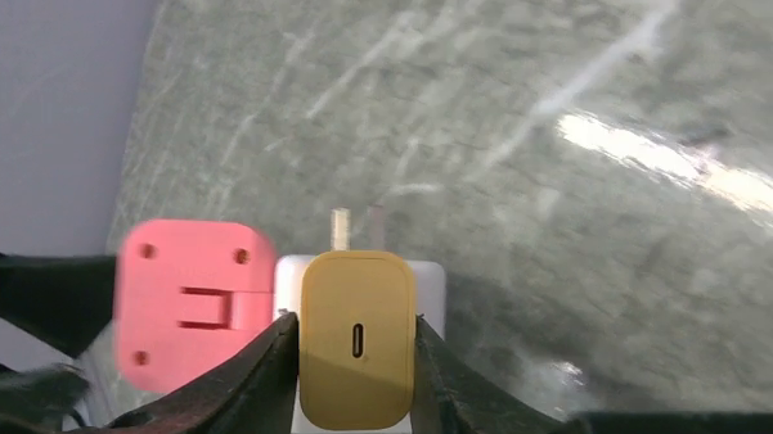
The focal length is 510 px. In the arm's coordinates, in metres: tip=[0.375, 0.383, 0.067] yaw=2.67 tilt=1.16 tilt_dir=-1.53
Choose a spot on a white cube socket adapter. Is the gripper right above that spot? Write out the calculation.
White cube socket adapter: pixel (431, 279)
Going straight down, the gripper lands at: (482, 318)
Error right in the image ≈ 0.003 m
Error up in the image ≈ 0.015 m
Image right, in the arm's axes = (cos(yaw), sin(yaw)) = (cos(2.67), sin(2.67)) = (-0.891, 0.454)
Image up, in the arm's axes = (-sin(yaw), cos(yaw)) = (-0.454, -0.891)
Move = error right × image right + error up × image up = 0.003 × (-0.891, 0.454) + 0.015 × (-0.454, -0.891) = (-0.009, -0.012) m
Goal = tip + move = (0.375, 0.383) + (-0.009, -0.012) = (0.366, 0.371) m
Distance to move = √((-0.009)² + (-0.012)²) = 0.015 m
Lined up (within 0.02 m)? 0.015 < 0.02, so yes
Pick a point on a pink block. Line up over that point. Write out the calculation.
Pink block: pixel (194, 280)
Going straight down, the gripper lands at: (482, 318)
Error right in the image ≈ -0.073 m
Error up in the image ≈ 0.015 m
Image right, in the arm's axes = (cos(yaw), sin(yaw)) = (cos(2.67), sin(2.67)) = (-0.891, 0.454)
Image up, in the arm's axes = (-sin(yaw), cos(yaw)) = (-0.454, -0.891)
Move = error right × image right + error up × image up = -0.073 × (-0.891, 0.454) + 0.015 × (-0.454, -0.891) = (0.058, -0.047) m
Goal = tip + move = (0.375, 0.383) + (0.058, -0.047) = (0.433, 0.336) m
Distance to move = √(0.058² + (-0.047)²) = 0.075 m
Lined up to begin with (within 0.02 m)? 0.075 ≥ 0.02, so no
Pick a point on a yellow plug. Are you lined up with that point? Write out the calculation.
Yellow plug: pixel (356, 343)
Going straight down, the gripper lands at: (482, 318)
Error right in the image ≈ 0.021 m (measured in the arm's xy plane; from this camera angle, the point appears left of the landing spot)
Error up in the image ≈ -0.002 m
Image right, in the arm's axes = (cos(yaw), sin(yaw)) = (cos(2.67), sin(2.67)) = (-0.891, 0.454)
Image up, in the arm's axes = (-sin(yaw), cos(yaw)) = (-0.454, -0.891)
Move = error right × image right + error up × image up = 0.021 × (-0.891, 0.454) + (-0.002) × (-0.454, -0.891) = (-0.018, 0.011) m
Goal = tip + move = (0.375, 0.383) + (-0.018, 0.011) = (0.357, 0.394) m
Distance to move = √((-0.018)² + 0.011²) = 0.021 m
Lined up (within 0.02 m)? 0.021 ≥ 0.02, so no
